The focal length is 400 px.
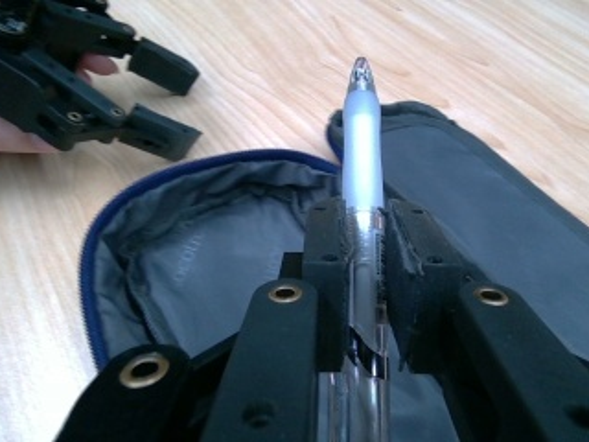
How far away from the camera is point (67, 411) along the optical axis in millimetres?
173

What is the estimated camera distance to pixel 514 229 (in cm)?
18.3

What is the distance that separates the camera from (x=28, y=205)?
0.24m

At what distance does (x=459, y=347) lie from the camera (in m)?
0.07

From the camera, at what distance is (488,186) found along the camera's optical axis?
8.12 inches

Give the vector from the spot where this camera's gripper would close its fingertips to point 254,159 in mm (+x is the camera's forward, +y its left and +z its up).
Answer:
(89, 39, 37)

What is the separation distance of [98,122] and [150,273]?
81 mm

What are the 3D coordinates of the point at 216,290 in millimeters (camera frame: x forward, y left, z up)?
(190, 36, -32)

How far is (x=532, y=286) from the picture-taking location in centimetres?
15.9

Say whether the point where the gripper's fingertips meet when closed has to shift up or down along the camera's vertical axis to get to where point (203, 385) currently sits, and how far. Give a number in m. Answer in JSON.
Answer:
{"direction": "down", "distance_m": 0.020}

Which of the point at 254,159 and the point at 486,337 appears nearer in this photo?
the point at 486,337

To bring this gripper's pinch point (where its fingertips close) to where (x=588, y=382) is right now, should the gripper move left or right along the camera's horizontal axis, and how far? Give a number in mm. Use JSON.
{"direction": "right", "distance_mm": 19}

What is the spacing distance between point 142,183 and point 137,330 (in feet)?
0.20

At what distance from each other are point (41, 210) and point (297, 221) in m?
0.14

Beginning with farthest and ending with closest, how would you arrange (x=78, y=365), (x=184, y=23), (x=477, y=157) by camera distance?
(x=184, y=23)
(x=477, y=157)
(x=78, y=365)

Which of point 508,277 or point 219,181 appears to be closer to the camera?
point 508,277

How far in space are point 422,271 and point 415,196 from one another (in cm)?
12.8

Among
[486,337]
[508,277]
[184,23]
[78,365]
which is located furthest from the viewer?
[184,23]

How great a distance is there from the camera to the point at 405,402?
15.8 cm

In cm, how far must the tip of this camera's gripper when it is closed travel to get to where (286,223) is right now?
10.4

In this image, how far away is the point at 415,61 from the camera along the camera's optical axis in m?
0.30

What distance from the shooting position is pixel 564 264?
17.2 cm

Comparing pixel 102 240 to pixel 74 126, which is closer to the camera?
pixel 102 240

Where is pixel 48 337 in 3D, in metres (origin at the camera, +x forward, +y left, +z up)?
(0.191, 0.110, -0.053)

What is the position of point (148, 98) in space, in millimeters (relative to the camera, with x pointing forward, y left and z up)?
(286, 100, 85)

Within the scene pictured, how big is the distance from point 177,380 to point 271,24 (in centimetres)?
33.4

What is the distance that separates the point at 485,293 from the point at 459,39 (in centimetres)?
31.4
